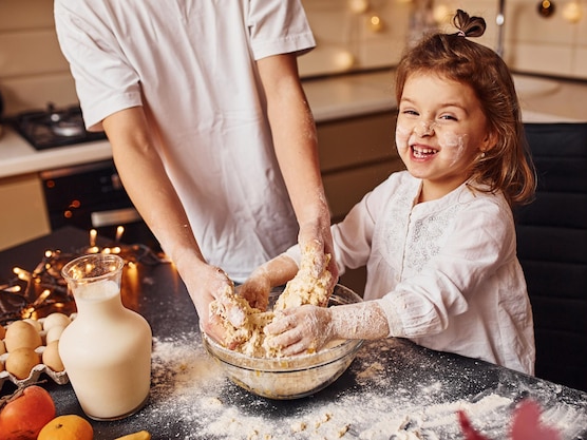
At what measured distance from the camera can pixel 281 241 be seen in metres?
1.59

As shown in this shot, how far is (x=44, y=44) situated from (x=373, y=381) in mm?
2157

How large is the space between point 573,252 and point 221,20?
99cm

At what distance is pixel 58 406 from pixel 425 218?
71 centimetres

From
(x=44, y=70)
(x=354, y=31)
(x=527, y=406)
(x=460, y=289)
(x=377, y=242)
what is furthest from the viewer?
(x=354, y=31)

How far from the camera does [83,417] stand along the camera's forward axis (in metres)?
0.97

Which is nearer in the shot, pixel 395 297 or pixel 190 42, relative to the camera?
pixel 395 297

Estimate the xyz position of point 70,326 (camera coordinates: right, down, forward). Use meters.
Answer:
(-0.32, 0.15, 0.96)

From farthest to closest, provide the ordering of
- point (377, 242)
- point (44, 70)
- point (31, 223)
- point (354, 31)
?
1. point (354, 31)
2. point (44, 70)
3. point (31, 223)
4. point (377, 242)

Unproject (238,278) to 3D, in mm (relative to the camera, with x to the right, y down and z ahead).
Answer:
(-128, 134, 1526)

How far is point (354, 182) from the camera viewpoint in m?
2.69

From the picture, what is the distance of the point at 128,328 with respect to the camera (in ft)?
3.12

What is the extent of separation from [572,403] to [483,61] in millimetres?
575

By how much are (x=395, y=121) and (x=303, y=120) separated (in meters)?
0.22

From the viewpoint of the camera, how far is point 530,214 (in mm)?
1632

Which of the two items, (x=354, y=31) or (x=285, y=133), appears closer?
(x=285, y=133)

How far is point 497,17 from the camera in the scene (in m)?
2.69

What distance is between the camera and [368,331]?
985 mm

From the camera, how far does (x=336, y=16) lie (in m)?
3.08

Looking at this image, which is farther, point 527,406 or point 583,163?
point 583,163

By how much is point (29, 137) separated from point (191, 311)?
129 centimetres

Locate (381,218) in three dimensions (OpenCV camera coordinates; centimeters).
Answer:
(18, 0, 133)

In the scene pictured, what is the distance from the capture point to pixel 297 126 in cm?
136
